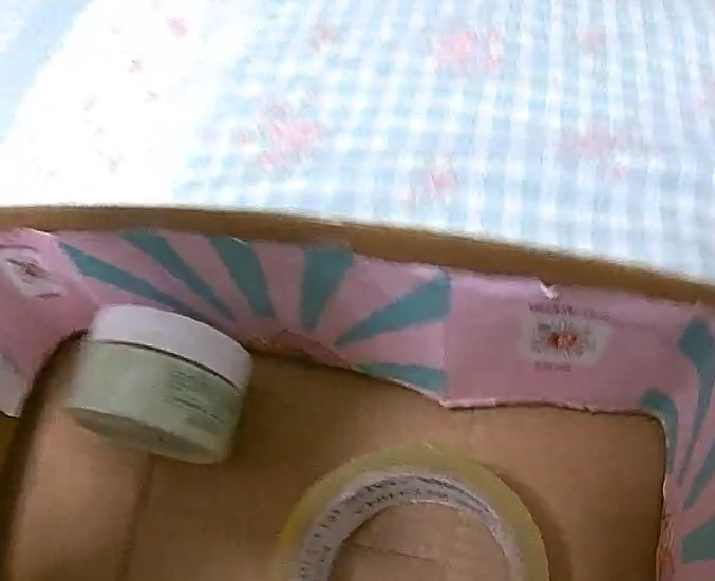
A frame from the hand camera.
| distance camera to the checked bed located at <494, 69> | 0.382 m. |
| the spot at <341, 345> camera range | 0.265 m. |
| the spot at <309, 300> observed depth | 0.243 m. |
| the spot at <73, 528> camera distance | 0.265 m. |
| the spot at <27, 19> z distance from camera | 0.515 m. |
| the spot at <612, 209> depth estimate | 0.319 m. |
